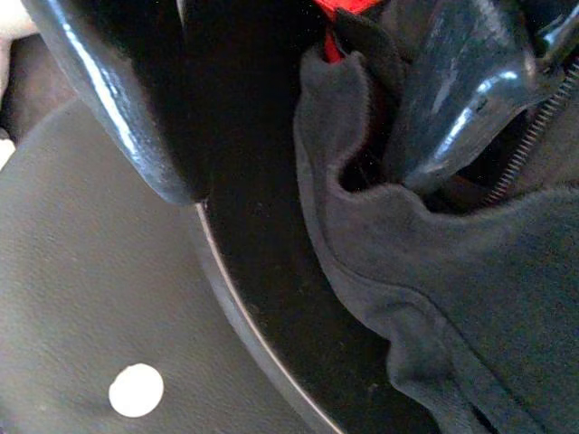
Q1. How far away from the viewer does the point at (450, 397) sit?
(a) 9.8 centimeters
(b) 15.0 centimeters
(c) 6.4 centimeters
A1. (a)

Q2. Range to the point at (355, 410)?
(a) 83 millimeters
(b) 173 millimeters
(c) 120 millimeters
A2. (c)

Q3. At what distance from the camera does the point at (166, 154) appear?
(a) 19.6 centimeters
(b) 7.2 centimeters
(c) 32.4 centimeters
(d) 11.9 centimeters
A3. (b)

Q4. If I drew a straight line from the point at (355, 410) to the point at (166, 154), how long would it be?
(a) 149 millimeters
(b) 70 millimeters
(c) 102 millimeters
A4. (c)

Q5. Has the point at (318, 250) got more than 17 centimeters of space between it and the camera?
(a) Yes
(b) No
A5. (b)

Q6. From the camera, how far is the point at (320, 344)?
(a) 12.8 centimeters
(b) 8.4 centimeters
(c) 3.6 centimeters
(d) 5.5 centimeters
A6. (a)

